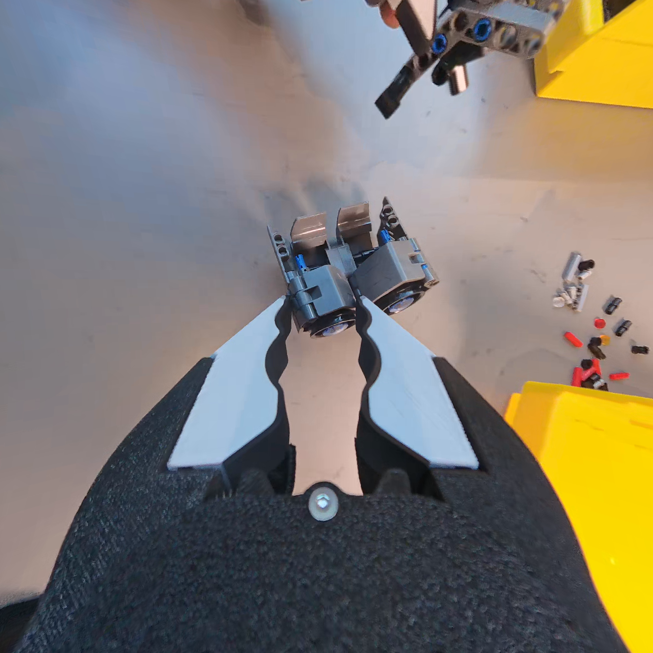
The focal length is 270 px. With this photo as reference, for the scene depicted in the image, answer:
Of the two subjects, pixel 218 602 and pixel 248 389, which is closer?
pixel 218 602

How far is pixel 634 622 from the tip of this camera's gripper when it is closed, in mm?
368

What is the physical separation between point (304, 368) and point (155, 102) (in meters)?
0.19

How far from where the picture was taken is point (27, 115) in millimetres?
157

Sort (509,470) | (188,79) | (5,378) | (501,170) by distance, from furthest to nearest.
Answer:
(501,170) > (188,79) > (5,378) > (509,470)

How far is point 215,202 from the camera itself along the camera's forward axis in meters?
0.18

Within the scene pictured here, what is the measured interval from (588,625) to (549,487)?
0.071ft

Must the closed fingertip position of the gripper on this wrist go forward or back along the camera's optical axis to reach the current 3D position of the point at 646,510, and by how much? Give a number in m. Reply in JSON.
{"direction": "forward", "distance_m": 0.077}

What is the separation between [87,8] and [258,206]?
149mm

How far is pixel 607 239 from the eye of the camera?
0.23m

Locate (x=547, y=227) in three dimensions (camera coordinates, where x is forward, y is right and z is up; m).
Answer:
(0.223, 0.180, 0.080)

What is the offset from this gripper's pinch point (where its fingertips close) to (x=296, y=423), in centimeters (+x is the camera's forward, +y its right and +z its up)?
(2.9, -2.0, -7.9)

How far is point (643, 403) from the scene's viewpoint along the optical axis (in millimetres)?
131

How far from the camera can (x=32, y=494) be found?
15.3 cm

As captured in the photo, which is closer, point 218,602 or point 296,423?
point 218,602

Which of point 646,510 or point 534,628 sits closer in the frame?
point 534,628

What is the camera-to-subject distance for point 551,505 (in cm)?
5.5

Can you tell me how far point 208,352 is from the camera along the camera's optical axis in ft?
0.57

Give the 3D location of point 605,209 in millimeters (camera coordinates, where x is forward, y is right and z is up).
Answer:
(234, 238, 100)

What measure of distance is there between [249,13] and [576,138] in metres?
0.27

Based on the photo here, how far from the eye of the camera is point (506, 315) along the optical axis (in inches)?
8.42

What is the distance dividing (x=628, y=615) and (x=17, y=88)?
56.7cm

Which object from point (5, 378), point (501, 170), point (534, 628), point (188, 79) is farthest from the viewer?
point (501, 170)

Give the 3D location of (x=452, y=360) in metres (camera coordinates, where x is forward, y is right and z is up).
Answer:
(0.204, 0.094, -0.025)

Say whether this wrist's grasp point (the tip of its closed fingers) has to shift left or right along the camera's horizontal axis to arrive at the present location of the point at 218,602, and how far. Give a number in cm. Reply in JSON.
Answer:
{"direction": "left", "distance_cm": 1.6}

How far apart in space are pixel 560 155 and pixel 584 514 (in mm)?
292

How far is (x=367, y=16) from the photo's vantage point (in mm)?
198
